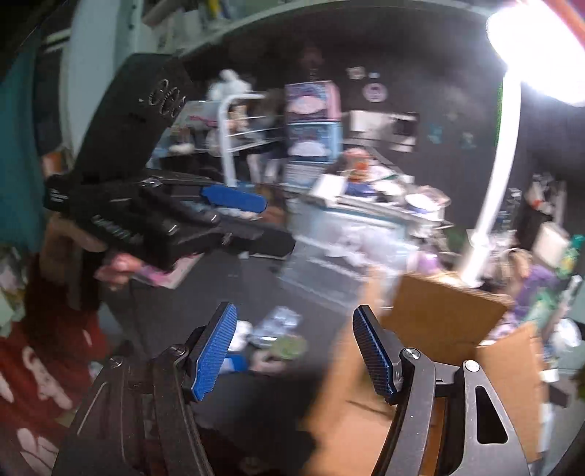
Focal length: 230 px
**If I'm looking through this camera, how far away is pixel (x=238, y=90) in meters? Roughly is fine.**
Seen from the camera, pixel (x=238, y=90) lies at a depth of 0.37 meters.

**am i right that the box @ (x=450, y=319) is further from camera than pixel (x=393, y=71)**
No.

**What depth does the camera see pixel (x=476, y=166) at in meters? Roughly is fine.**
Pixel (x=476, y=166) has a depth from the camera of 0.36 meters.

